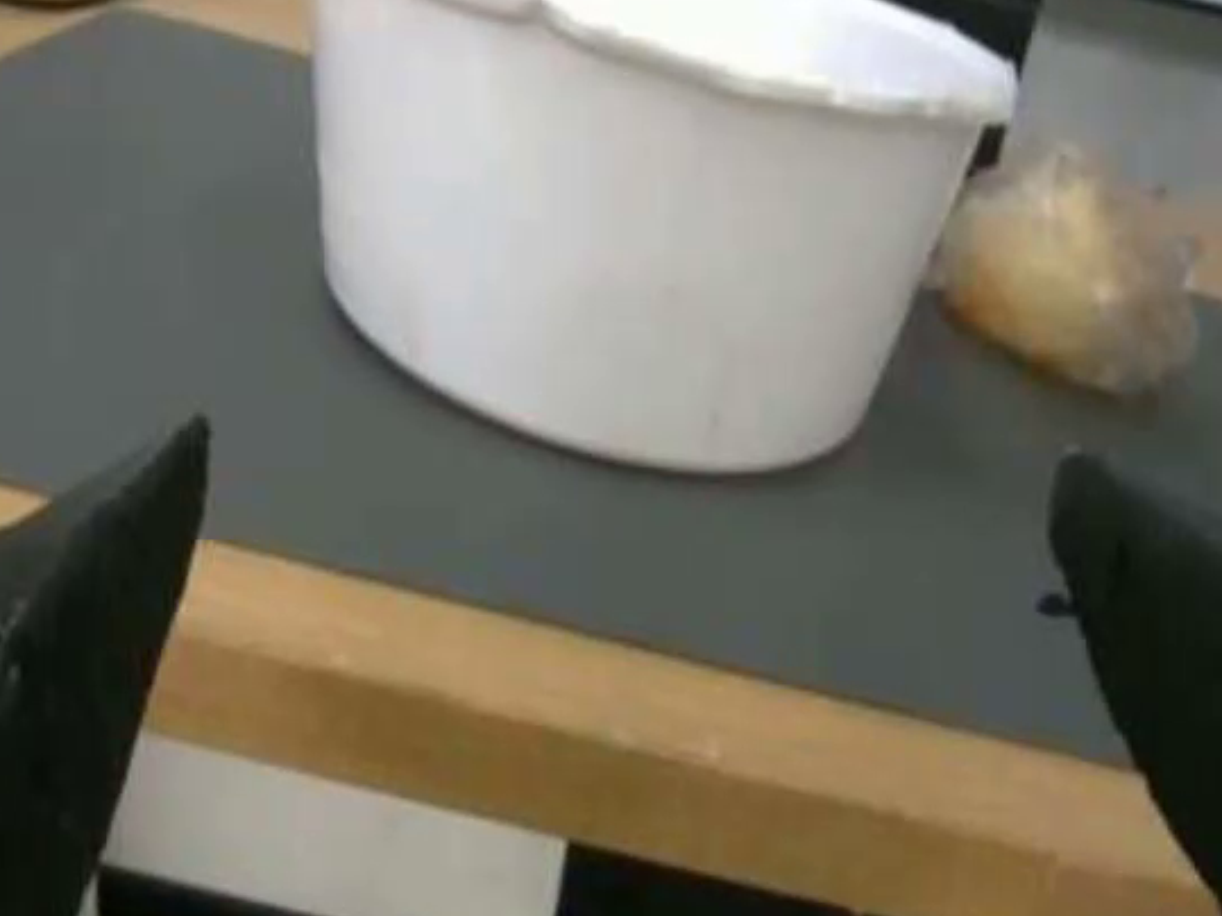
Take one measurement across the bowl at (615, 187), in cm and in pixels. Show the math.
Physical size ≈ 18.3 cm
Endpoints: (314, 89), (917, 286)
Size in the image = √((917 - 314)² + (286 - 89)²) = 634 px
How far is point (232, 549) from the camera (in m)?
0.26
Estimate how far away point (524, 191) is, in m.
0.28
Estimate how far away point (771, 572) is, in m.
0.29
